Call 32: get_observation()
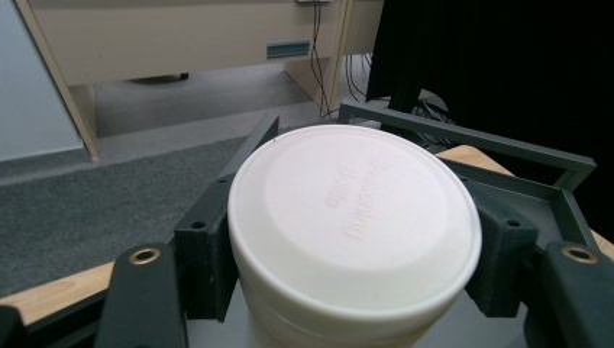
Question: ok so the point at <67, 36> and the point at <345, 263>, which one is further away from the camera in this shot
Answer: The point at <67, 36> is the farther one.

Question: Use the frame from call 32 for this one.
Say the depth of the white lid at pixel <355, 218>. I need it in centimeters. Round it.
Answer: I'd say 7 cm.

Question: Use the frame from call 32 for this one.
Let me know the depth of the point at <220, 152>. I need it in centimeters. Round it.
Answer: Roughly 161 cm.

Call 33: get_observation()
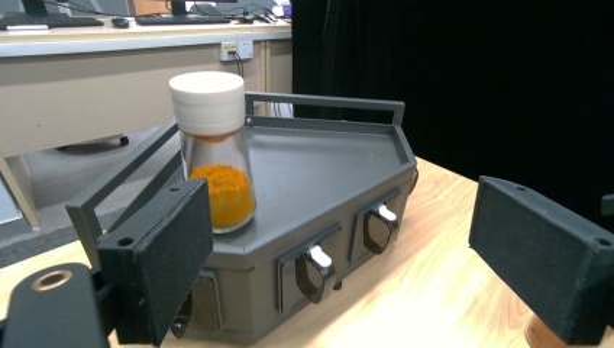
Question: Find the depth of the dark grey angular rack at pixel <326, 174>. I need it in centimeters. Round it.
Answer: It's about 36 cm away.

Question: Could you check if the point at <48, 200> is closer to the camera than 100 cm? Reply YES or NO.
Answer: NO

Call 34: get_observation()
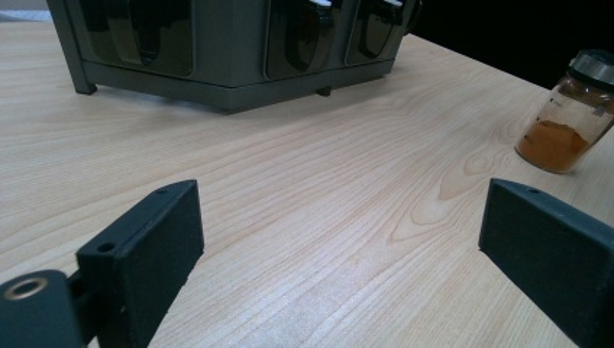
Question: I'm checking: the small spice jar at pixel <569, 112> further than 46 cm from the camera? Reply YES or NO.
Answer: NO

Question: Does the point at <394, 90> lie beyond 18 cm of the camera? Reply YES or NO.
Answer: YES

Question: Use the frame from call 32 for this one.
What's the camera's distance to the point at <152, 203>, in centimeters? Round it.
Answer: 133 cm, roughly.

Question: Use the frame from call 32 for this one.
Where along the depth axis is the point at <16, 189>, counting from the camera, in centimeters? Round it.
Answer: Looks like 131 cm.

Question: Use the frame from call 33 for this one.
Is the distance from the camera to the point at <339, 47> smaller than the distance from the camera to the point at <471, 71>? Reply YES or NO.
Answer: NO

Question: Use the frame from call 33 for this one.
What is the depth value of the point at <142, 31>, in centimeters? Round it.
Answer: Roughly 146 cm from the viewpoint.

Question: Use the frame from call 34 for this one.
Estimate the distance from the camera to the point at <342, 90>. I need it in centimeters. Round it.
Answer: Roughly 41 cm from the viewpoint.

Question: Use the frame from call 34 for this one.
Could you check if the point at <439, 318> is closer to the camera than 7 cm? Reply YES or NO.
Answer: NO

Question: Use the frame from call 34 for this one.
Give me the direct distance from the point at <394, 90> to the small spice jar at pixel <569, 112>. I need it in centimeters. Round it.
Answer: About 20 cm.

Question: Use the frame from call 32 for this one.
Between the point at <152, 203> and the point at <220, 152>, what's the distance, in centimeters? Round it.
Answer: 42 cm or so.

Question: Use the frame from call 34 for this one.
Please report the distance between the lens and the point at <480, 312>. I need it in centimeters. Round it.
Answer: About 19 cm.

